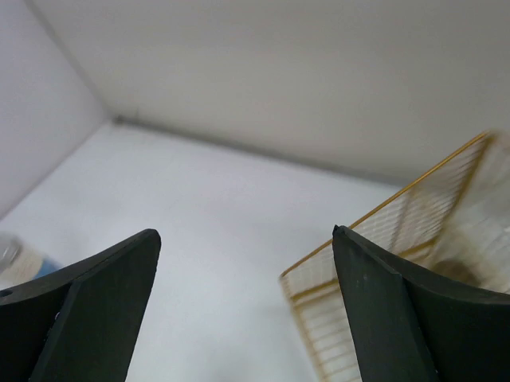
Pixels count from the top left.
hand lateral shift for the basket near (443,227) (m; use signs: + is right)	+0.237
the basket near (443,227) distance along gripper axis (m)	0.134
